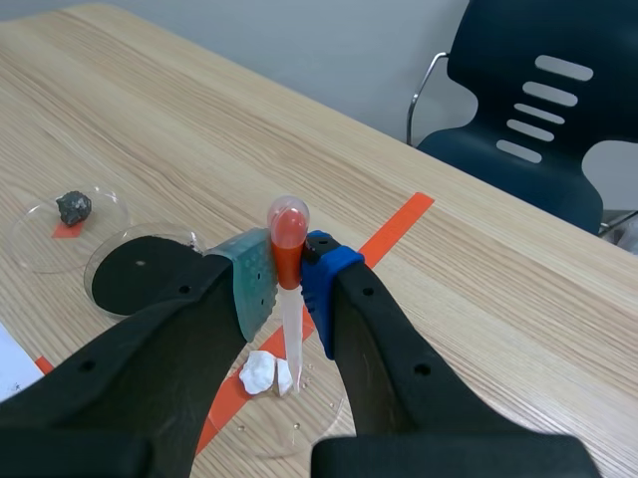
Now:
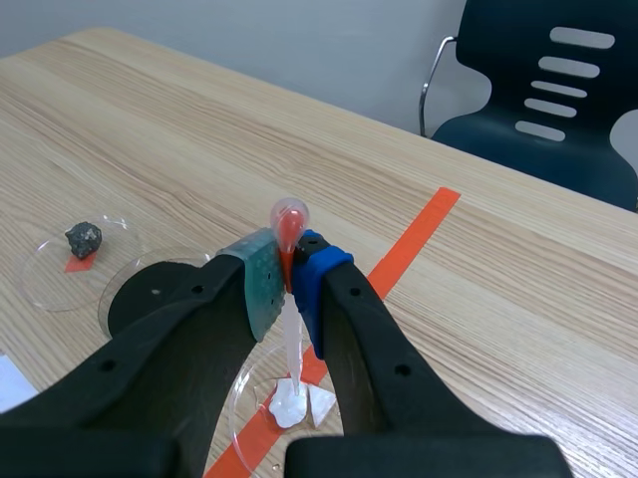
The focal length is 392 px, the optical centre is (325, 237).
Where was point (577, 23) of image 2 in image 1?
[560, 54]
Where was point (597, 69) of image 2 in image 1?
[575, 98]
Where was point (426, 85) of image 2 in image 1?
[416, 95]
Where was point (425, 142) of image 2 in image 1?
[409, 151]
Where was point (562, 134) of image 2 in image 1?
[539, 157]
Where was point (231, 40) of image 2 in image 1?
[231, 30]
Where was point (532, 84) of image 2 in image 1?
[515, 106]
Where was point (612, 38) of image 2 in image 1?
[591, 71]
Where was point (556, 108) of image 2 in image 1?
[536, 131]
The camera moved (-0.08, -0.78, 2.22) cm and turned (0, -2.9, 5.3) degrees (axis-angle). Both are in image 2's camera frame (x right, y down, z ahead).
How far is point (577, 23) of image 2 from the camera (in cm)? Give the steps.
Match in image 1: (560, 54)
Lens distortion: small
With the camera's turn undone = (560, 54) rotated by (0, 2.9, -5.3) degrees = (569, 26)
Parallax in x = 569 − 577 = -8 px, too small to triangulate
Estimated depth ≈ 70.7 cm
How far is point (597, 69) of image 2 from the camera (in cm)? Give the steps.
Match in image 1: (575, 98)
Lens distortion: small
With the camera's turn undone = (575, 98) rotated by (0, 2.9, -5.3) degrees = (589, 69)
Parallax in x = 589 − 597 = -8 px, too small to triangulate
Estimated depth ≈ 73.4 cm
